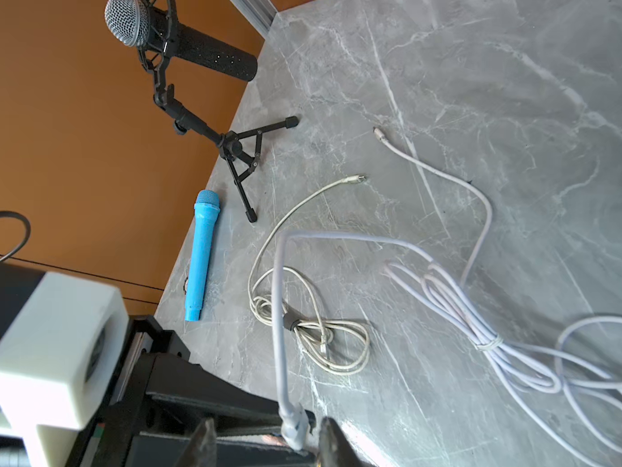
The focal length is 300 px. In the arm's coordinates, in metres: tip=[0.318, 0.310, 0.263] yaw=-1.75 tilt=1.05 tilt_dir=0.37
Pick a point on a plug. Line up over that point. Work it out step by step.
Plug: pixel (293, 426)
Going straight down, the gripper lands at: (462, 406)
Error right in the image ≈ -0.023 m
Error up in the image ≈ -0.002 m
Image right, in the arm's axes = (cos(yaw), sin(yaw)) = (cos(-1.75), sin(-1.75)) = (-0.178, -0.984)
Image up, in the arm's axes = (-sin(yaw), cos(yaw)) = (0.984, -0.178)
Move = error right × image right + error up × image up = -0.023 × (-0.178, -0.984) + (-0.002) × (0.984, -0.178) = (0.002, 0.023) m
Target = tip + move = (0.318, 0.310) + (0.002, 0.023) = (0.320, 0.333) m
Distance to move = √(0.002² + 0.023²) = 0.023 m
Already lined up (within 0.02 m)? 0.023 ≥ 0.02, so no
